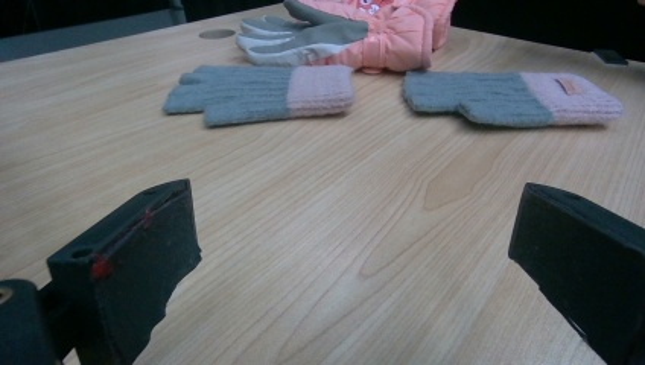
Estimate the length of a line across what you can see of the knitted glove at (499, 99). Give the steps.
Actual size: about 16.0 cm
Opposite edges: (406, 98), (618, 101)
Size in pixels = sqrt((618 - 406)^2 + (101 - 98)^2) = 212 px
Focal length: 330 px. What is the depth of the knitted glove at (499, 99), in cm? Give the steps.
Distance from the camera = focal length * actual size / size in pixels = 330 * 16.0 / 212 = 24.9 cm
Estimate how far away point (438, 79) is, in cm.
30.0
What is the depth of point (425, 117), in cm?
26.6
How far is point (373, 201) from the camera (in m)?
0.189
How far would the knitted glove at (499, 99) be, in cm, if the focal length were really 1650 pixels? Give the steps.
Distance from the camera = focal length * actual size / size in pixels = 1650 * 16.0 / 212 = 124.5 cm
